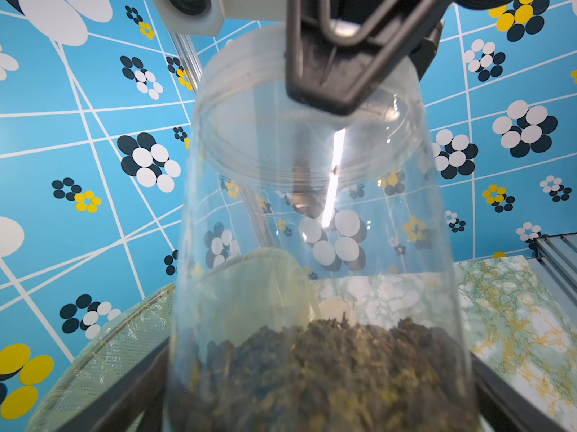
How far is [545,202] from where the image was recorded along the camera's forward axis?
0.49 metres

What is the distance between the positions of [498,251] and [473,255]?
5.3 cm

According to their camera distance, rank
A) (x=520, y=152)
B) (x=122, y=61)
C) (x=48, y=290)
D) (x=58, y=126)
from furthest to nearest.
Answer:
(x=122, y=61)
(x=520, y=152)
(x=58, y=126)
(x=48, y=290)

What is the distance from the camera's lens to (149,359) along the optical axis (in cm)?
8.0

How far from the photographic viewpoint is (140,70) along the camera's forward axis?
57.4 cm

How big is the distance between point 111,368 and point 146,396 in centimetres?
31.6

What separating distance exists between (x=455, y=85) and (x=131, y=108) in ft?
2.31

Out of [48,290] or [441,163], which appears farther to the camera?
[441,163]

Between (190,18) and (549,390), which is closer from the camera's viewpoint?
(190,18)

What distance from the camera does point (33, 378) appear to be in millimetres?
378

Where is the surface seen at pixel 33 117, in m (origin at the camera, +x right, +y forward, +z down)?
(-0.408, 0.411, -0.149)

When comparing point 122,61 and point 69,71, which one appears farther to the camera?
point 122,61

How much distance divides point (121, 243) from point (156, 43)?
47.8cm

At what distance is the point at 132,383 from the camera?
2.79 inches

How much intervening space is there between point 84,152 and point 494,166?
83.2 cm

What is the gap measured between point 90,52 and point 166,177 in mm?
261

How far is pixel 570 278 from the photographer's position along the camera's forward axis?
422 millimetres

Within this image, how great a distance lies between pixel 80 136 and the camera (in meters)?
0.46

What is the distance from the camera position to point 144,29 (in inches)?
23.43

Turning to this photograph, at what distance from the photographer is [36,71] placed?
42.1cm

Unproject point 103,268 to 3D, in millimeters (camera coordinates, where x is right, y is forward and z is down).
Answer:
(-328, 461, 86)

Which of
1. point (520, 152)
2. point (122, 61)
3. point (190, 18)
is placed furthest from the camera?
point (122, 61)

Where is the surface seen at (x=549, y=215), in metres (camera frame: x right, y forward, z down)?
(0.579, 0.496, -0.001)
